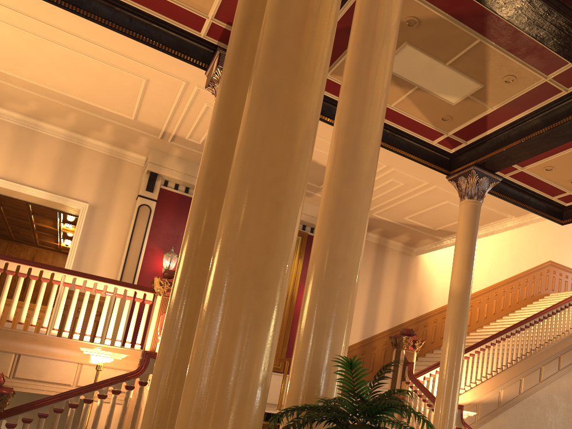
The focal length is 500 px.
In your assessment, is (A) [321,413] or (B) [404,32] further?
(B) [404,32]

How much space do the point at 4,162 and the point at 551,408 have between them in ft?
40.1

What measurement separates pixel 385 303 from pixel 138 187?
22.3ft

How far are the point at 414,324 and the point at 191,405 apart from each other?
40.2 feet

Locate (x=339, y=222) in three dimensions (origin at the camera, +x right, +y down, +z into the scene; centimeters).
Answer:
(35, 5, 324)

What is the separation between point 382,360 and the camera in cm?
1257

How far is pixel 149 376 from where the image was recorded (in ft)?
21.7

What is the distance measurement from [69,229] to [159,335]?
22.6 feet

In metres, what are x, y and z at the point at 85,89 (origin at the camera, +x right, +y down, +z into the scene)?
(-3.42, -2.05, 9.25)

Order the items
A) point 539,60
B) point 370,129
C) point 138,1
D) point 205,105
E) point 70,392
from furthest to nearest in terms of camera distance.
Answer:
point 205,105 → point 138,1 → point 539,60 → point 70,392 → point 370,129

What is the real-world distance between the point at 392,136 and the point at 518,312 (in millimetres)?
9246

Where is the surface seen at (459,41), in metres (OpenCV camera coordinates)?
(2.03, -2.02, 6.21)

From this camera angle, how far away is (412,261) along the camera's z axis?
13.7m

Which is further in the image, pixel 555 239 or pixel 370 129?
pixel 555 239

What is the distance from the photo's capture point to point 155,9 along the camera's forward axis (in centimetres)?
683

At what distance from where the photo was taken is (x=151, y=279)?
10.6 meters

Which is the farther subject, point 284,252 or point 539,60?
point 539,60

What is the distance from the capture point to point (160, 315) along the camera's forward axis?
22.8 ft

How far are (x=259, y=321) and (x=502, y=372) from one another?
29.2 feet

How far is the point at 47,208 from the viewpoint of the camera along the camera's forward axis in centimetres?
1094

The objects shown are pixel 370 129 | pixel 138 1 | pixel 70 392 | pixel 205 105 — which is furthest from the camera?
pixel 205 105

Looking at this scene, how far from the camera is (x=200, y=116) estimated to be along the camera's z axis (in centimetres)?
926

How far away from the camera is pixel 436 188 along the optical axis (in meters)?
10.1
